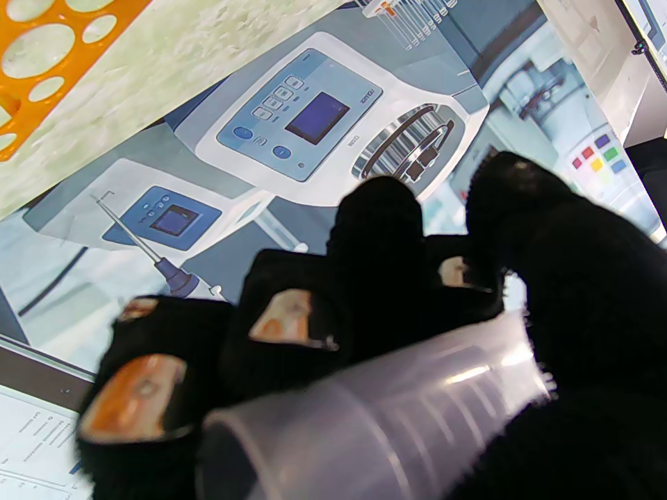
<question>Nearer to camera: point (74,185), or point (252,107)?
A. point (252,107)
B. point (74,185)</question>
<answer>B</answer>
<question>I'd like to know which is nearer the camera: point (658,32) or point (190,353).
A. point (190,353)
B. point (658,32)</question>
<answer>A</answer>
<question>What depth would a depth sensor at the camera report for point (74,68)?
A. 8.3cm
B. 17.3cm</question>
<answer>B</answer>
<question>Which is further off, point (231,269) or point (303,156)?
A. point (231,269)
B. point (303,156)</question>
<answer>B</answer>
